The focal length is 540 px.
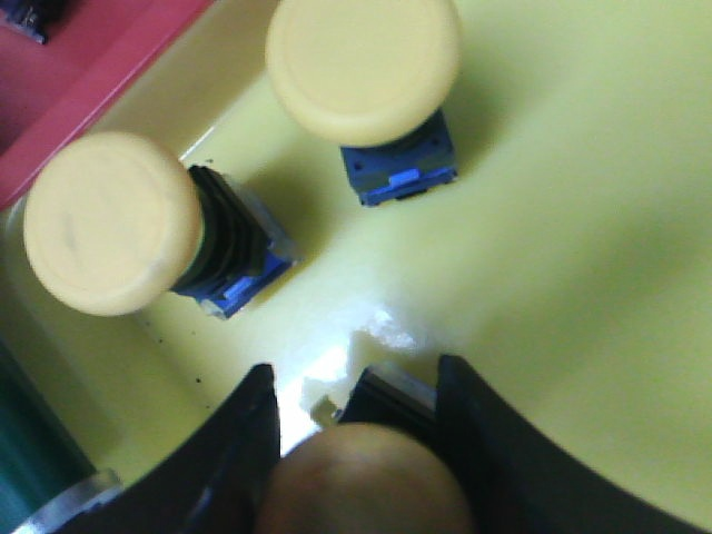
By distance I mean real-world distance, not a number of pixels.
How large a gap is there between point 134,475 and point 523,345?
0.12 m

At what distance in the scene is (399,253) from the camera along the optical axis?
0.582 feet

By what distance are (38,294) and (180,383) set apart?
0.05 meters

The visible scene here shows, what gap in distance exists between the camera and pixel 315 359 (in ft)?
0.59

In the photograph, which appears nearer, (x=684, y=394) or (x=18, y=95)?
(x=684, y=394)

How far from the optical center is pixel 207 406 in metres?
0.18

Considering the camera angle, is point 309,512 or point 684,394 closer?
point 309,512

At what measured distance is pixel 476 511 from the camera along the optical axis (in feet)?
0.29

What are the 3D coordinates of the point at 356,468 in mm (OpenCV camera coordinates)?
(-1, 34, 87)

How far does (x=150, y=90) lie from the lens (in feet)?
0.57

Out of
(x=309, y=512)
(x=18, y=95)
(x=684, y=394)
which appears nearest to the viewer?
(x=309, y=512)

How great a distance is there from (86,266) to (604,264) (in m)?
0.14

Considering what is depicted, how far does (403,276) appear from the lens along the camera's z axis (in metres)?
0.18

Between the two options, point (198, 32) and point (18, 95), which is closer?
point (198, 32)

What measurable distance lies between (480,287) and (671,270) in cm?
5.5

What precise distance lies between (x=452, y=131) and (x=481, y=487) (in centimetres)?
12.0

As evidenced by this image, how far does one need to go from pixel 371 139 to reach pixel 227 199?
62 millimetres

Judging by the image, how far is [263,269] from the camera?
162 mm

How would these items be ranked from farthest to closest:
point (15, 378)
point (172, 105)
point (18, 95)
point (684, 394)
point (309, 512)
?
point (18, 95)
point (172, 105)
point (684, 394)
point (15, 378)
point (309, 512)

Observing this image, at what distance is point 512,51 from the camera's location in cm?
17.5

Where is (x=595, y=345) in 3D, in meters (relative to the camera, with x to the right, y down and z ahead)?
(0.070, 0.027, 0.164)

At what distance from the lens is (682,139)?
16.3cm

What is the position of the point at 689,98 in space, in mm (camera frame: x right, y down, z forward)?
(98, -47, 163)
